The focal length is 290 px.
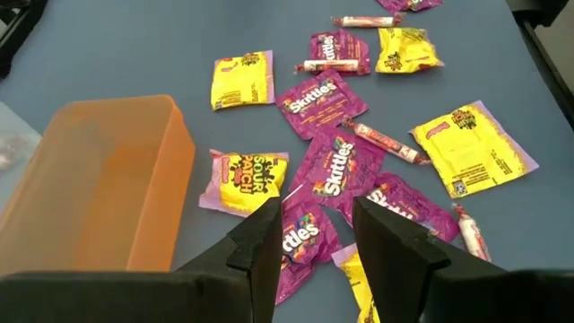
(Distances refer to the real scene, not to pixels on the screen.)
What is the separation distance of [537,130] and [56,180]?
46.0cm

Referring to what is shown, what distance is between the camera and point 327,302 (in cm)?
22.7

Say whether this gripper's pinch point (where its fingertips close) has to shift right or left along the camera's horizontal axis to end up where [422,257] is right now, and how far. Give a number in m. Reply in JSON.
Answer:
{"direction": "right", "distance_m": 0.019}

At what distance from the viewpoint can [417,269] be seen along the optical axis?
62mm

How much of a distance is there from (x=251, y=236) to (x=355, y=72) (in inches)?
12.11

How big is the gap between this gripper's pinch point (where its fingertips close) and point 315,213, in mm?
151

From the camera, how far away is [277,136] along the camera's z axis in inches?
12.31

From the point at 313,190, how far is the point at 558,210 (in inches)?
7.99

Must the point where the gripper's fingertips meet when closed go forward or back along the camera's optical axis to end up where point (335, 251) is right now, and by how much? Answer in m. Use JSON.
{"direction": "forward", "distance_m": 0.132}

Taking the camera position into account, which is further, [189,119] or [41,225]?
[189,119]

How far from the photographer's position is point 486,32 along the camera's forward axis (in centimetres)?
34.6

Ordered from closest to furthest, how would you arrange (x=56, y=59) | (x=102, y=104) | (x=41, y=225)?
1. (x=41, y=225)
2. (x=102, y=104)
3. (x=56, y=59)

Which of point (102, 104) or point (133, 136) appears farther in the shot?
point (133, 136)

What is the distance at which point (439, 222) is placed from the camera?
0.792 feet

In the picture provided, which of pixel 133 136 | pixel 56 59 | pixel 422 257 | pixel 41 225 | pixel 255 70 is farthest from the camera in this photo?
pixel 56 59

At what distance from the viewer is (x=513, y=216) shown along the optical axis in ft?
0.786

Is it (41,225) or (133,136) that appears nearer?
(41,225)

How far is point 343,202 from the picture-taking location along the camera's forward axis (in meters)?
0.264

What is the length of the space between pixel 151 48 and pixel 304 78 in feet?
0.791

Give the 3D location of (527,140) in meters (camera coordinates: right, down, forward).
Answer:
(0.225, -0.023, 0.271)

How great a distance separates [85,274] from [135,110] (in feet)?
0.949

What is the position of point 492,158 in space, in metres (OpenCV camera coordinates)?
(0.184, -0.005, 0.259)

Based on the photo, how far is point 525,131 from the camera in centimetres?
27.6

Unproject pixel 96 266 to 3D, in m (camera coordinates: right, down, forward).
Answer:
(-0.178, 0.094, 0.266)

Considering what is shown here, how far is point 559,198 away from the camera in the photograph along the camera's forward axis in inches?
9.51

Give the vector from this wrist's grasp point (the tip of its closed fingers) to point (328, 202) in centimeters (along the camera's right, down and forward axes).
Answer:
(2.6, 1.6, 15.8)

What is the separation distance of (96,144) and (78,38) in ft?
0.867
